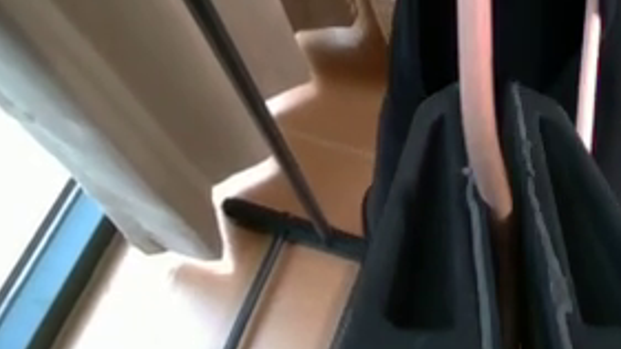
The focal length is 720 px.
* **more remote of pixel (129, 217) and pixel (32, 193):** pixel (32, 193)
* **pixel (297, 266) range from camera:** 1.32 metres
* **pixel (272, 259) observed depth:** 1.33 metres
